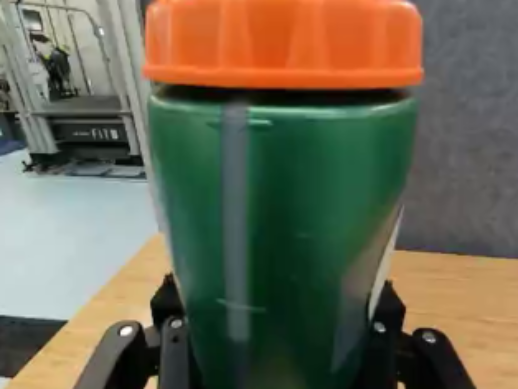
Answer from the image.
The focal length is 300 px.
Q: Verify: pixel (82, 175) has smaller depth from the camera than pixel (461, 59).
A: no
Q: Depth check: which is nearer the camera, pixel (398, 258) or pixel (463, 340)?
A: pixel (463, 340)
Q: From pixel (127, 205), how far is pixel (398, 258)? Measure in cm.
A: Best guess: 213.7 centimetres.
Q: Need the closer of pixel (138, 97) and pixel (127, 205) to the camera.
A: Pixel (138, 97), by the look of it.
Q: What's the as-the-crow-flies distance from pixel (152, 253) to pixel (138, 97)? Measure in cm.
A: My estimate is 28.3 centimetres.
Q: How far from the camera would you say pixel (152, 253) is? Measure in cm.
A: Somewhere near 56.4 centimetres.
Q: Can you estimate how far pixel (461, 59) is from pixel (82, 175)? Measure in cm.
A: Roughly 311.3 centimetres.
